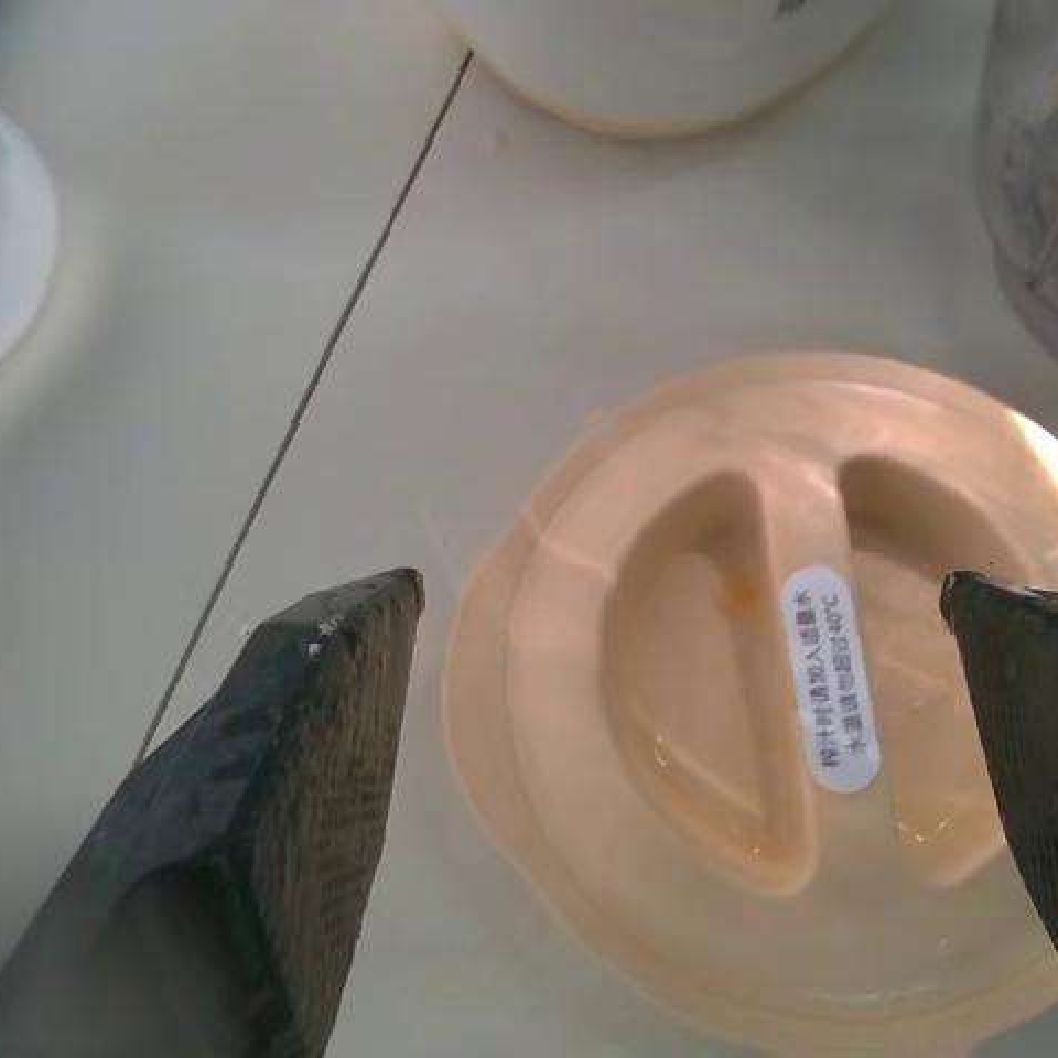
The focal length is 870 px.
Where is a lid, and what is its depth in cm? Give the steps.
Location: (823, 684)
Endpoints: (666, 1001), (959, 384)
Size in pixels = √((959 - 666)² + (1001 - 384)²) = 683 px
Physical size ≈ 12.8 cm
Distance from the camera = focal length × physical size / size in pixels = 870 × 12.8 / 683 = 16.3 cm
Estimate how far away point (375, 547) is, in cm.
20.1
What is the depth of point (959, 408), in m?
0.171
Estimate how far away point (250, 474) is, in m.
0.212
